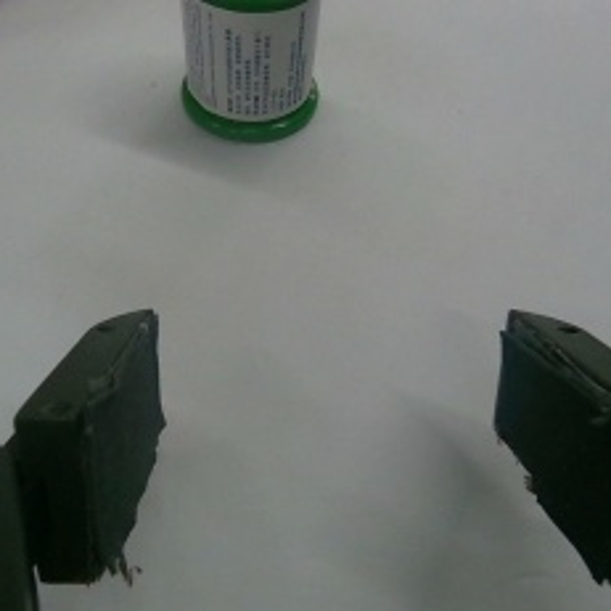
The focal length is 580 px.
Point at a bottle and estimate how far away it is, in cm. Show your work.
Position in the image: (252, 62)
Endpoints: (186, 71), (310, 71)
Size in pixels = 310 − 186 = 124 px
Actual size ≈ 3.3 cm
Depth = focal length × actual size / size in pixels = 580 × 3.3 / 124 = 15.4 cm
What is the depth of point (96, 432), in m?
0.067
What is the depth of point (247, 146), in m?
0.161
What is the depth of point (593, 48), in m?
0.194
